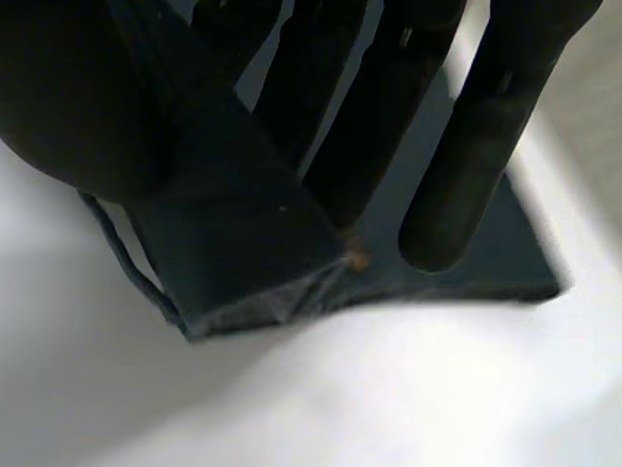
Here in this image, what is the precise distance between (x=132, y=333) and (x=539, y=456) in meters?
0.238

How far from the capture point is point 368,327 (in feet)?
0.908

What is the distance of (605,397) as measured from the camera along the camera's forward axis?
411 mm

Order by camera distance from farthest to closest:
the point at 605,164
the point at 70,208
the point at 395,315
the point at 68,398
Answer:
1. the point at 605,164
2. the point at 395,315
3. the point at 70,208
4. the point at 68,398

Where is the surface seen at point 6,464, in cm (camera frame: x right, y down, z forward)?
(-8.4, 6.4, 14.8)

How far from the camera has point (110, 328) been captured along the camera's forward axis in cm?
18.9

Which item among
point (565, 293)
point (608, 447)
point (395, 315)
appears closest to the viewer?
point (395, 315)

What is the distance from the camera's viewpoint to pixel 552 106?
0.666 metres

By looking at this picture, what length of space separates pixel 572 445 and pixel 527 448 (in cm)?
5.1

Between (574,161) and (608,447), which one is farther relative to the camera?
(574,161)

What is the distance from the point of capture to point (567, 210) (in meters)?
0.570

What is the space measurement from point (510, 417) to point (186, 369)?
0.199m

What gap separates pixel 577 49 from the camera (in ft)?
2.117

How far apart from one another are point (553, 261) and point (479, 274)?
131mm

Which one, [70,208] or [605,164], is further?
[605,164]

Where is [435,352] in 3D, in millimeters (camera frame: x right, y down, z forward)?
(63, 61, 302)

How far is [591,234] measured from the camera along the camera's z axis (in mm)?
583

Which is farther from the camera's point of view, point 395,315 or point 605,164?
point 605,164

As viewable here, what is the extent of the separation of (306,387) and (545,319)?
23.9 cm

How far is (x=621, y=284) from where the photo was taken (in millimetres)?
569

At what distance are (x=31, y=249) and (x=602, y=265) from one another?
1.700 ft

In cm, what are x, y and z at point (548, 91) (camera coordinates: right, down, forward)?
(26.0, -15.7, 66.9)

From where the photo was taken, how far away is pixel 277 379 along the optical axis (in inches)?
8.83
